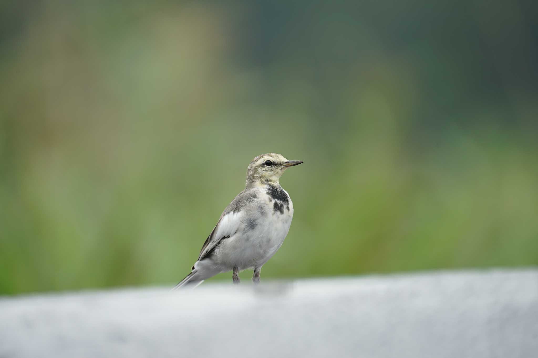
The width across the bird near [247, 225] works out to 5 cm.
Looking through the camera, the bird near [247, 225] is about 56 cm away.
